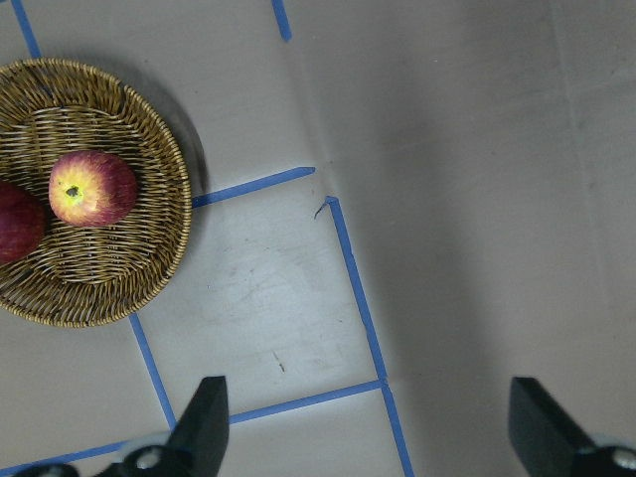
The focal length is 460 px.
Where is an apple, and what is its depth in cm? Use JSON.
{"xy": [91, 183], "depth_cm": 38.7}
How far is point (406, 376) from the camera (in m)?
0.48
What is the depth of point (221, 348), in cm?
47.9
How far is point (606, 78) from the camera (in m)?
0.42
